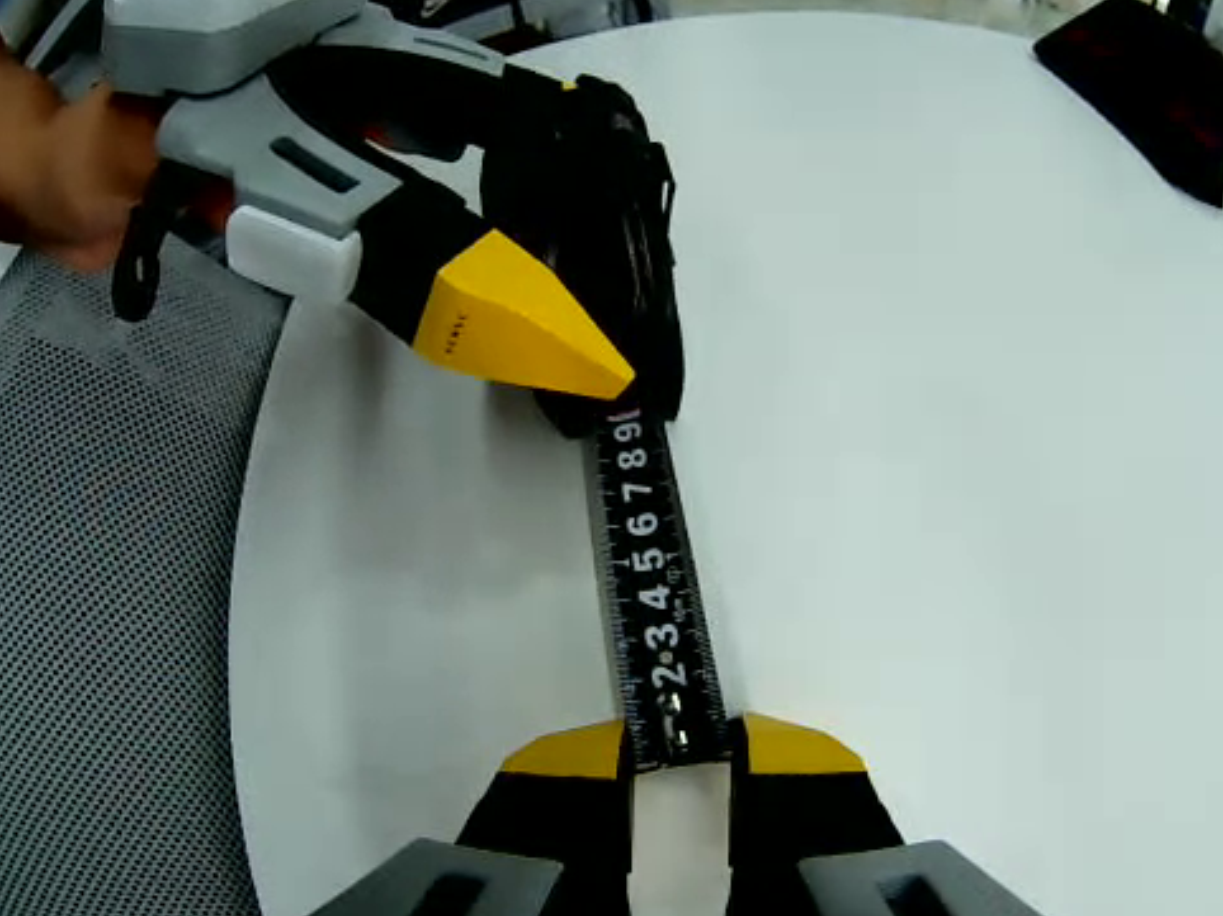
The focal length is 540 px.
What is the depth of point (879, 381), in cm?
16.7
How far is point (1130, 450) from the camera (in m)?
0.146
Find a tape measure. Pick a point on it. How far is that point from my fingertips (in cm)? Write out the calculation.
Where the fingertips would meet: at (700, 697), depth ≈ 12.5 cm
Tape measure: at (673, 714), depth ≈ 10.6 cm
Ahead = object depth - fingertip depth = 10.6 - 12.5 = -1.9 cm
Right of the fingertips ≈ -0.6 cm
Down from the fingertips ≈ -0.5 cm
Straight-line distance = √(ahead² + right² + down²) = √((-1.9)² + (-0.6)² + (-0.5)²) = 2.1 cm
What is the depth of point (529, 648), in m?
0.139
